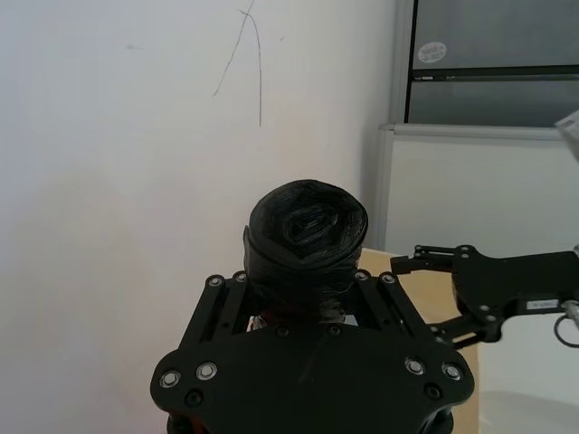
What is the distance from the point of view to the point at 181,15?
275 mm

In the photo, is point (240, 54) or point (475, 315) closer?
point (475, 315)

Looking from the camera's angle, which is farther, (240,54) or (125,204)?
(240,54)

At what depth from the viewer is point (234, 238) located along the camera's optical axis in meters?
0.395

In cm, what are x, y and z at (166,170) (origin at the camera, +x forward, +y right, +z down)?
(29.1, -10.2, -3.4)

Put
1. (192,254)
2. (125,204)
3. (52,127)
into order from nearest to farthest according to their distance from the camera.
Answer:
(52,127) < (125,204) < (192,254)

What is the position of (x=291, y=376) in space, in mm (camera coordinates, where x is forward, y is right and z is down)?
(105, 0, 49)

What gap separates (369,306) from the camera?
0.142 metres

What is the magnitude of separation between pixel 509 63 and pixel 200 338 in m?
0.933

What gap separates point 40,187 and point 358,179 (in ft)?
2.120

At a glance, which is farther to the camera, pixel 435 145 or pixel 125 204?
pixel 435 145

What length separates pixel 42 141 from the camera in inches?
8.01

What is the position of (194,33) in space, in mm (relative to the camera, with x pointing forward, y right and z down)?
(289, -79, -146)

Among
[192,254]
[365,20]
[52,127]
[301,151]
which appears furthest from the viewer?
[365,20]

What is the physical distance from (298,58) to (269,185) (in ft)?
0.549

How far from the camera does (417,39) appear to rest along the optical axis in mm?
864

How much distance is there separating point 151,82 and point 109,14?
0.050 metres

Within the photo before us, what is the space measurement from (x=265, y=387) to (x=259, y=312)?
0.152 feet

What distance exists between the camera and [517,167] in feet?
2.171

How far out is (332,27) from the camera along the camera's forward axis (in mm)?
531

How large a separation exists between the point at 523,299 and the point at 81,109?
0.340 meters

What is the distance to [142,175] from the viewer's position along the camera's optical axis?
0.270 meters

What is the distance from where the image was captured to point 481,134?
0.667 metres
